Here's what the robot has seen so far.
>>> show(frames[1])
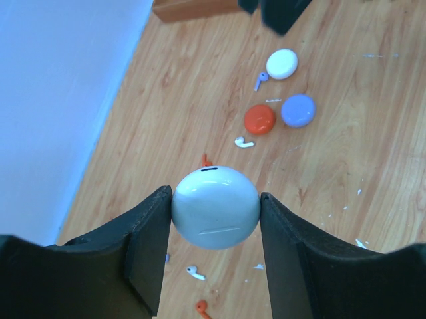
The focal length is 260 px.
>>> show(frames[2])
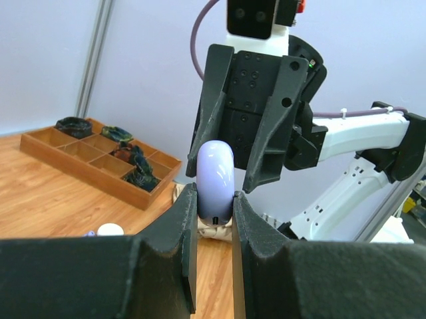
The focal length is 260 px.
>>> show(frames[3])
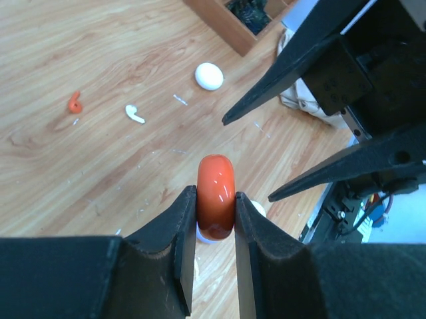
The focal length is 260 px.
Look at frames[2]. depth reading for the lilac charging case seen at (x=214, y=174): 12.7cm.
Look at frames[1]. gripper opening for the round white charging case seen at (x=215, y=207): 4.7cm.
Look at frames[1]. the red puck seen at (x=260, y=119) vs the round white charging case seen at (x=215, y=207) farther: The red puck.
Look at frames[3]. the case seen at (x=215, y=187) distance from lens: 12.9cm.
